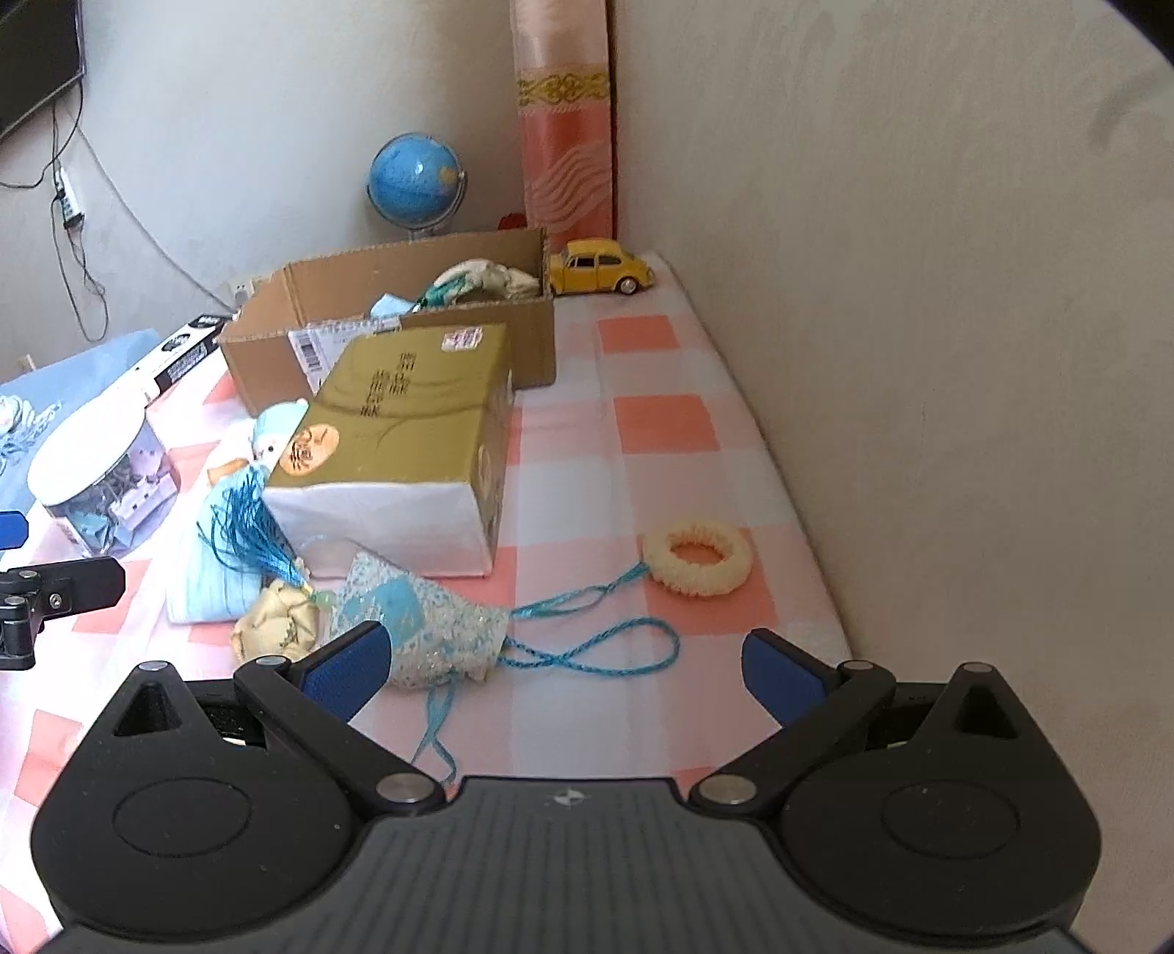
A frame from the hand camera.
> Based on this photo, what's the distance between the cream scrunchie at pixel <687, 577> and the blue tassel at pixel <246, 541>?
Between the cream scrunchie at pixel <687, 577> and the blue tassel at pixel <246, 541>, the distance is 200 mm.
